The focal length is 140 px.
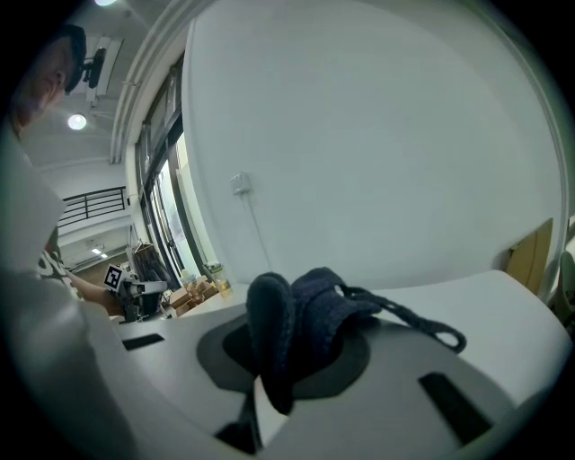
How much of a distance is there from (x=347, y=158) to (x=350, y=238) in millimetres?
273

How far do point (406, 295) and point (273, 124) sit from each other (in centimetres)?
75.0

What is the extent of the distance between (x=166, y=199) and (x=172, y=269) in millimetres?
1430

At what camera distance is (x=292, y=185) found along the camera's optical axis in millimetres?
500

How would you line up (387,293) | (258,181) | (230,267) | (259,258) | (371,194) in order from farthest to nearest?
(230,267), (259,258), (258,181), (371,194), (387,293)

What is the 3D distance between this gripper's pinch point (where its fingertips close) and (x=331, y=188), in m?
0.419

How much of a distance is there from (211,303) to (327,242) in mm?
631

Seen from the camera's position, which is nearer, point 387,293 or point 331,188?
point 387,293

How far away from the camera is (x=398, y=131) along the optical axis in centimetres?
30.2

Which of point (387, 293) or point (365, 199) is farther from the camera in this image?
point (365, 199)

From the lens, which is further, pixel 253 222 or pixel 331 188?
pixel 253 222

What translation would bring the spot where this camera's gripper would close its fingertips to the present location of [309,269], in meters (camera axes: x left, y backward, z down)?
(-0.090, -0.446, 0.108)

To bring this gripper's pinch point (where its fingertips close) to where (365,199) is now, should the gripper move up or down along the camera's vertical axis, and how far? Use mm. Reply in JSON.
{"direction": "up", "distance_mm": 154}

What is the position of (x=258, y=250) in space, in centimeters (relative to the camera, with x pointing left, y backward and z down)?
(15.5, -65.1, 9.6)

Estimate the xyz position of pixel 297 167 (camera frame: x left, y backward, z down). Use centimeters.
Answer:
(-3.0, -47.4, -23.5)

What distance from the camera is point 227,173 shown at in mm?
622

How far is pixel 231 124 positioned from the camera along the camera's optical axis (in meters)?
0.546

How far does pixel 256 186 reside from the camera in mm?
572

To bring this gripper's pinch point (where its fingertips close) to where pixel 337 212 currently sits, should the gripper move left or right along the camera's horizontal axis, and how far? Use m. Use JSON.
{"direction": "right", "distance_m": 0.172}

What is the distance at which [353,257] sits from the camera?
0.461m

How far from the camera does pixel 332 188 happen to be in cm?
44.1

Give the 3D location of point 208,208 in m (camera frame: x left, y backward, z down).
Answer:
(0.475, -0.722, -0.129)

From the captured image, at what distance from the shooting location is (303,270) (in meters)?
0.568

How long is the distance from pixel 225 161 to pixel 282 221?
437 mm

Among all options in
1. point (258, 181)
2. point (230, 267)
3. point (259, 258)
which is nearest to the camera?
point (258, 181)

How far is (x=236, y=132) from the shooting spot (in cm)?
54.5

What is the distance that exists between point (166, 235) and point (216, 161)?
2144 mm
